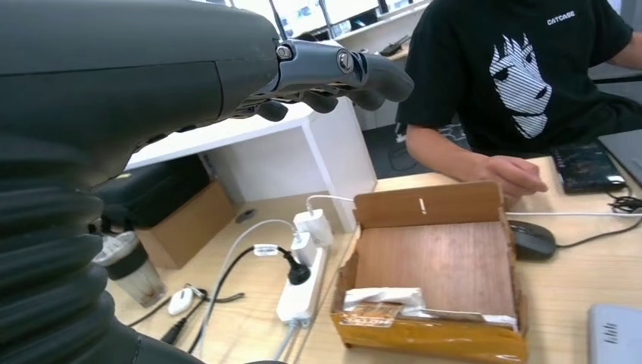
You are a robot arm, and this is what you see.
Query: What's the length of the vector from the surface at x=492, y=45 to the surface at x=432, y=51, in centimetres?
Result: 12.4
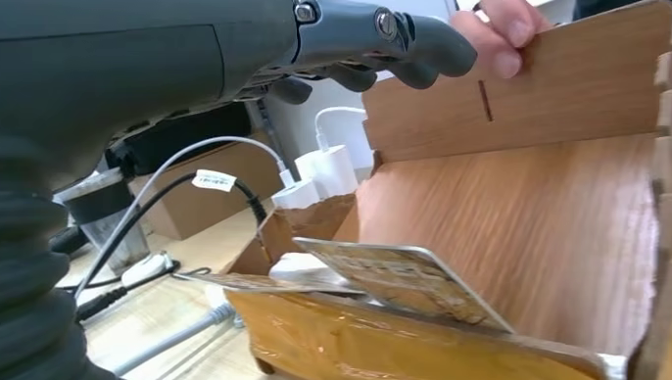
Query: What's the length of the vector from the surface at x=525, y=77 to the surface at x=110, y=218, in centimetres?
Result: 57.6
